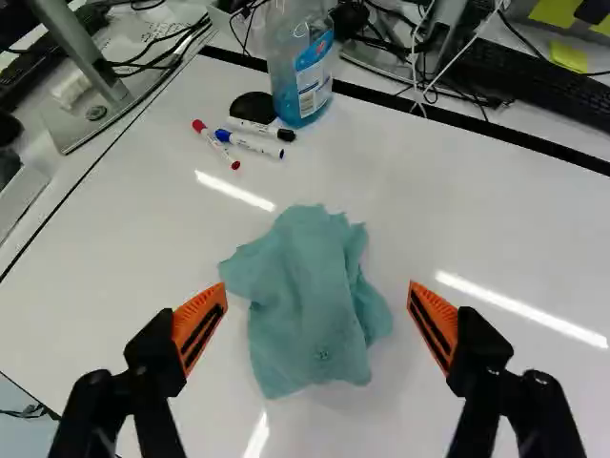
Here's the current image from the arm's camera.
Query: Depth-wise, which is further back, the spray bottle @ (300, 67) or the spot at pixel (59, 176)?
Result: spot at pixel (59, 176)
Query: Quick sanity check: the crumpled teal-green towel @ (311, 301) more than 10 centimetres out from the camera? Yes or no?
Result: yes
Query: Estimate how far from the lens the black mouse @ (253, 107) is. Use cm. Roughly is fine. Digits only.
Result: 40
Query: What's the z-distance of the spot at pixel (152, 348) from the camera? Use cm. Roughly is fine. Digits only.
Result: 10
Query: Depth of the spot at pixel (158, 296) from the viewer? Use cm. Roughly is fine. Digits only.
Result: 28
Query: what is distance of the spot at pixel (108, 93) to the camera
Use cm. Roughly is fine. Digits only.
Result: 39
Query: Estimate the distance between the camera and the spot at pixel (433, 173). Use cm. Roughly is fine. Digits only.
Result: 35
